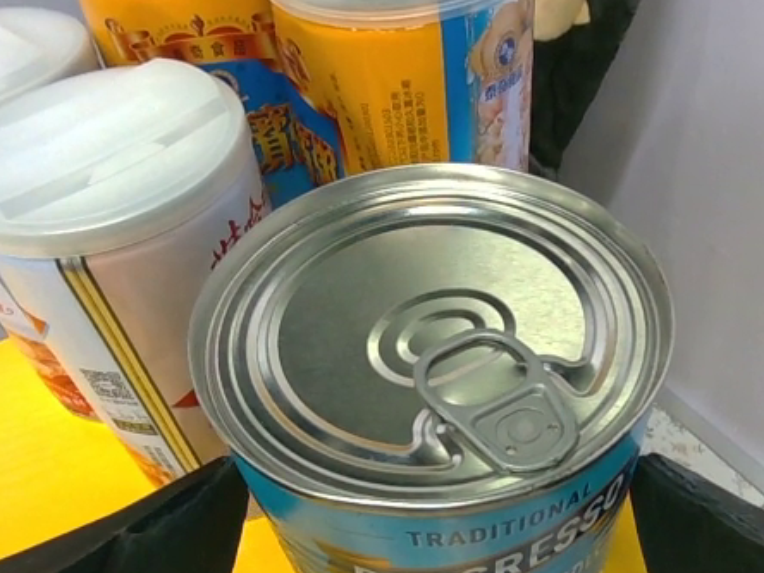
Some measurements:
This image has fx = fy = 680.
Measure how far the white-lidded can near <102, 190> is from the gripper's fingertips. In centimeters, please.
9.0
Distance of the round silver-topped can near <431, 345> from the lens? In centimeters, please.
11.6
